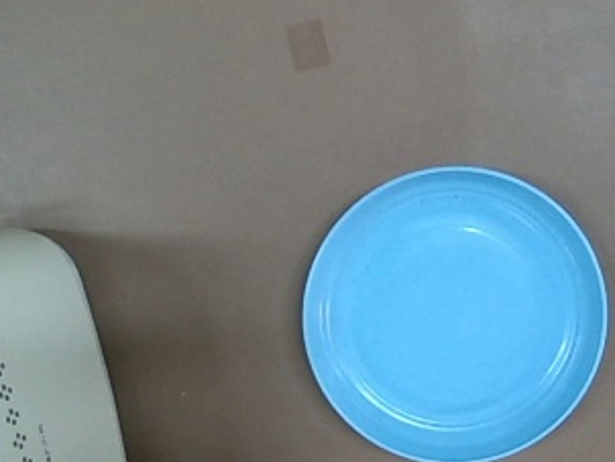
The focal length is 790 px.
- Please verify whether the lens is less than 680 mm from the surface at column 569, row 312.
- yes
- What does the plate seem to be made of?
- Plastic, by the look of it
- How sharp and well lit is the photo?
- Slightly soft and grainy, with dull lighting
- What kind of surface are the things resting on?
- A plain brownish-grey flat surface
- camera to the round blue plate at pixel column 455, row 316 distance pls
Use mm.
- approx. 522 mm
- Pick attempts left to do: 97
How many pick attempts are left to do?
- 97 pick attempts
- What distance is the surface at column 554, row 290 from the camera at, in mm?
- approx. 511 mm
